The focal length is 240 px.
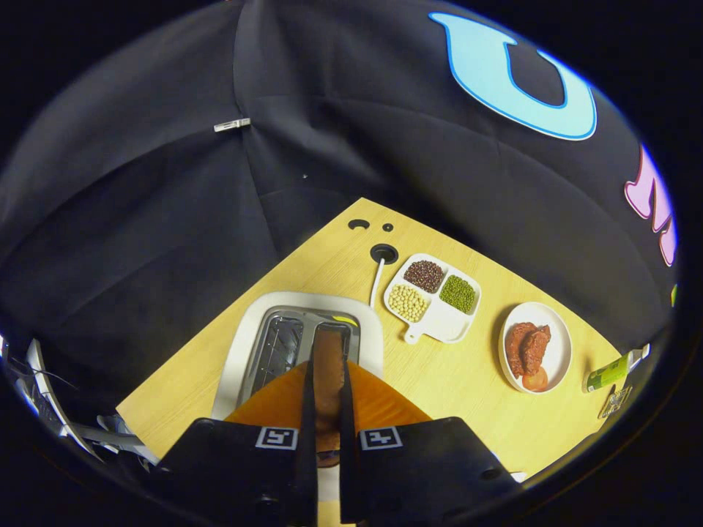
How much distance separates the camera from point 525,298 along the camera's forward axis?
40.8 centimetres

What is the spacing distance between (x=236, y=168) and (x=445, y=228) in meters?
0.62

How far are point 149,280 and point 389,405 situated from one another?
29.09 inches

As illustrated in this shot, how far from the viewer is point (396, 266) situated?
0.45m

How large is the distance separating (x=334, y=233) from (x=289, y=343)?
36.4 centimetres

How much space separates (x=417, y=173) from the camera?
1.654ft

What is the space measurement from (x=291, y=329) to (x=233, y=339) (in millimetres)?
52

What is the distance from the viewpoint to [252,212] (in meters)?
0.73

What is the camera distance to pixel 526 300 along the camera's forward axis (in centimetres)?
40.5

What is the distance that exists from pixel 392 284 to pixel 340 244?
15.1 cm

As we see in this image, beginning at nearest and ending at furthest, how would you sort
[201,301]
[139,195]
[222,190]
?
[139,195]
[222,190]
[201,301]

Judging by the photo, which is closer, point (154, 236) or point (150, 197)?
point (150, 197)

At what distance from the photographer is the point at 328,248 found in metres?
0.48

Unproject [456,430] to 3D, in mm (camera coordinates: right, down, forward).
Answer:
(41, 69, 60)

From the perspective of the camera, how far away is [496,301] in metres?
0.40

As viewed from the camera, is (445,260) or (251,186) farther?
(251,186)

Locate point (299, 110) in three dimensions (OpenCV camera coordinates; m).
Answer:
(-0.131, -0.485, 0.518)

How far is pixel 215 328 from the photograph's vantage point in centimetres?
34.1

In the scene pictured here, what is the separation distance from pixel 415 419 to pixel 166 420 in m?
0.40

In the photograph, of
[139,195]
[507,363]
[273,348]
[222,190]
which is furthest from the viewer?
[222,190]

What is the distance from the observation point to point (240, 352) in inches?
6.57

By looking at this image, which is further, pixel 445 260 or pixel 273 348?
pixel 445 260

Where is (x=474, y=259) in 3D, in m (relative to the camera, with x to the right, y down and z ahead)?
(0.269, -0.012, 0.478)
